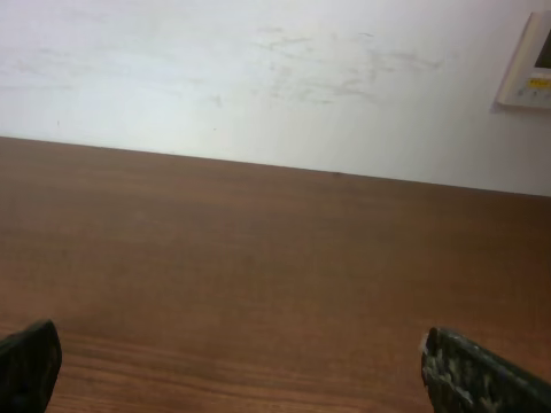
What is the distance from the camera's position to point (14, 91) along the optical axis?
1.873ft

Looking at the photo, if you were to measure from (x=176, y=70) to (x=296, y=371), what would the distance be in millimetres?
464

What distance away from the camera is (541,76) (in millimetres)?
561

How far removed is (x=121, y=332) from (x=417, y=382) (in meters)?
0.24

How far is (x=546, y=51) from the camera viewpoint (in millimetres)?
544

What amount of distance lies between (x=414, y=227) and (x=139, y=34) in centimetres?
48.1

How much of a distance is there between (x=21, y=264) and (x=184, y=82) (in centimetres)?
35.4

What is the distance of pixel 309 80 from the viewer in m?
0.57

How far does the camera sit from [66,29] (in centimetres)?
52.8

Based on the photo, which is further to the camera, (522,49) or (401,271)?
(522,49)

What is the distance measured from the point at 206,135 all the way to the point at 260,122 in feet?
0.30

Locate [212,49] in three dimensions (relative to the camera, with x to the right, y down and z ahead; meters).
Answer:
(-0.094, -0.233, 0.547)

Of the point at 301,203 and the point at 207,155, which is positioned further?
the point at 207,155

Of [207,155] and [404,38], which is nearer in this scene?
[404,38]

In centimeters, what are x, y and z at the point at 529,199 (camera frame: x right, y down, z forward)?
(42.2, -1.3, 65.3)

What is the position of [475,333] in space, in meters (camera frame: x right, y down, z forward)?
(0.183, 0.117, 0.356)

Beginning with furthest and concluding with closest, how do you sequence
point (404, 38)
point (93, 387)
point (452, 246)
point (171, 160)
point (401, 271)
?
point (171, 160) > point (404, 38) > point (452, 246) > point (401, 271) > point (93, 387)

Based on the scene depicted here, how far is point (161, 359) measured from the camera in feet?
0.92

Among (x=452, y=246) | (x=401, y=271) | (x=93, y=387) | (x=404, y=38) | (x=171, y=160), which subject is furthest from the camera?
(x=171, y=160)

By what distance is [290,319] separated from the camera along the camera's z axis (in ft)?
1.10

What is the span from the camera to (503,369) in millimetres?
73

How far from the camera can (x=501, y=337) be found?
0.36 m

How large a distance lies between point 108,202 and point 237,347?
27.7cm
